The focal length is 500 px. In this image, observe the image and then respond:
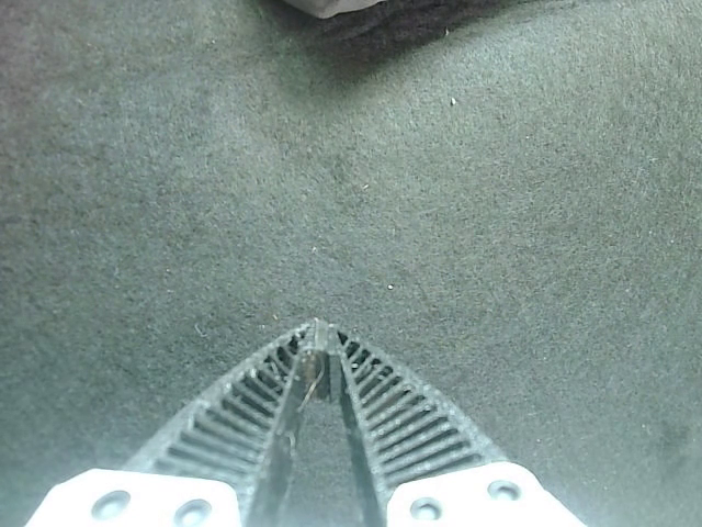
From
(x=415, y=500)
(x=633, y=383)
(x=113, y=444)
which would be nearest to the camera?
(x=415, y=500)

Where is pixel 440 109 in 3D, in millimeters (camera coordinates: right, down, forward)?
(37, -57, 193)

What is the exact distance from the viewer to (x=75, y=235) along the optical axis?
0.505 feet

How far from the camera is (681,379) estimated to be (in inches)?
7.12

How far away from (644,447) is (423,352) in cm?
8.3

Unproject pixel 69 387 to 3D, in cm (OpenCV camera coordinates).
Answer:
(-7.8, 3.7, 14.2)

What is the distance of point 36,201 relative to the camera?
154 mm

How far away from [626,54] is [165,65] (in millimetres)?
195

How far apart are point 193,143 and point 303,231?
1.88 inches

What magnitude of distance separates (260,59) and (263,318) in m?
0.10

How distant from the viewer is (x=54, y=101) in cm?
16.4

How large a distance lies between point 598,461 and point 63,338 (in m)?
0.17

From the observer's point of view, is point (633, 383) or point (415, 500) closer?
point (415, 500)

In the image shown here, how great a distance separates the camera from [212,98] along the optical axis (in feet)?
0.58

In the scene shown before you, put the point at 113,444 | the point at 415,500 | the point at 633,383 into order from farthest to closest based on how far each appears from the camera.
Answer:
the point at 633,383, the point at 113,444, the point at 415,500

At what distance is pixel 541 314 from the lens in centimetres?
17.8

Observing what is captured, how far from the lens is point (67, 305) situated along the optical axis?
0.15 meters

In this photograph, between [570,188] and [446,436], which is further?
[570,188]

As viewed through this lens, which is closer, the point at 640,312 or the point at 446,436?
the point at 446,436

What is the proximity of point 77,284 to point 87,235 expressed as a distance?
0.02 meters

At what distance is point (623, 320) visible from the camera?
183 mm

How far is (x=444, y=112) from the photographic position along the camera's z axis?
193mm

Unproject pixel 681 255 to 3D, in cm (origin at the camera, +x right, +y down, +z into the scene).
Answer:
(13.2, 0.0, 19.6)
